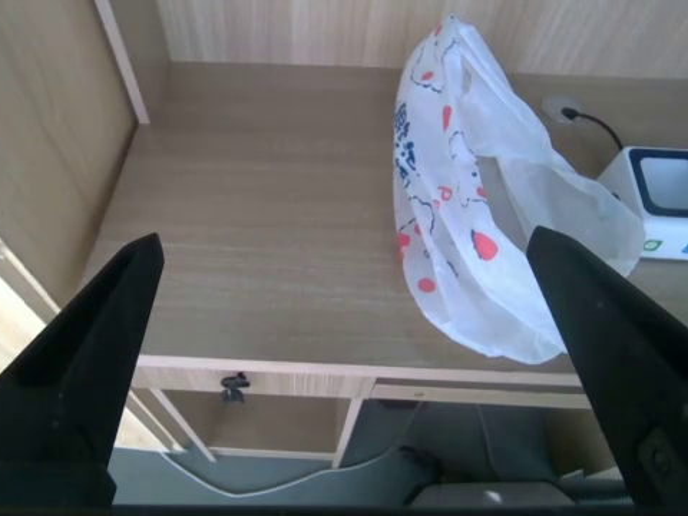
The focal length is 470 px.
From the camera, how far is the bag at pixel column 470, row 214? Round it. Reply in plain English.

Maybe 42 cm.

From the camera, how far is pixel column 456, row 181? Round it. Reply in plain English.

Maybe 43 cm.

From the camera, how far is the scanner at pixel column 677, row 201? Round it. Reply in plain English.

Maybe 52 cm.

